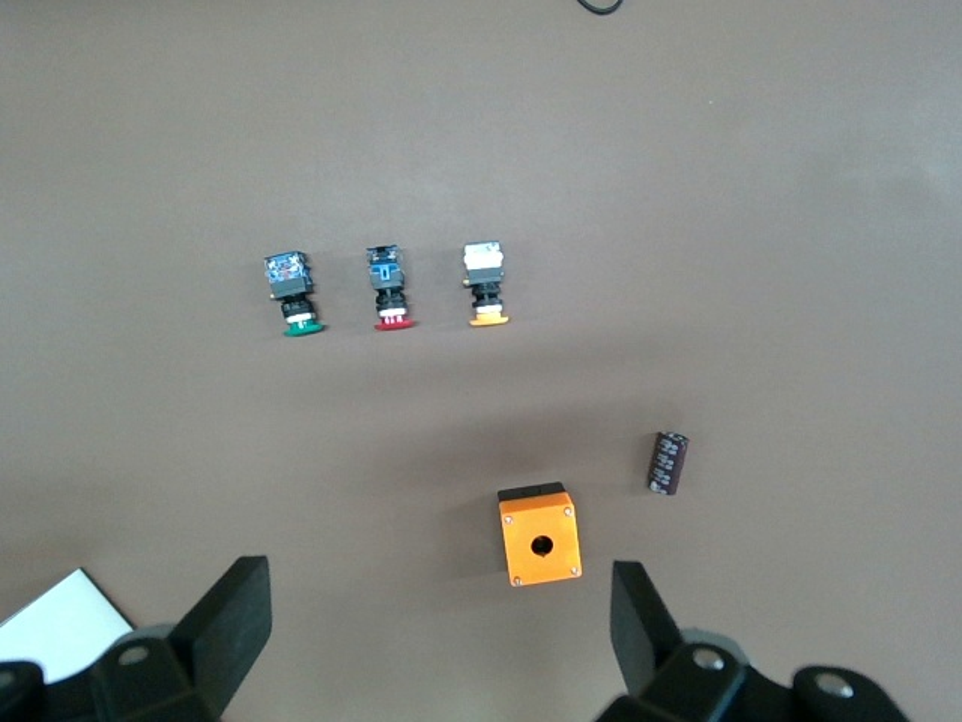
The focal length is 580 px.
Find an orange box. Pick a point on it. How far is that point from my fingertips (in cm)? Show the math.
Where the fingertips would meet: pixel (446, 575), depth ≈ 16.4 cm
Orange box: pixel (538, 519), depth ≈ 56.9 cm
Ahead = object depth - fingertip depth = 56.9 - 16.4 = 40.5 cm
Right of the fingertips ≈ 6.4 cm
Down from the fingertips ≈ 9.3 cm
Total distance = √(ahead² + right² + down²) = √(40.5² + 6.4² + 9.3²) = 42.0 cm
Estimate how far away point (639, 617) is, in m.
0.12
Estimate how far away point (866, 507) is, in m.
0.65
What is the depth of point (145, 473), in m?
0.60
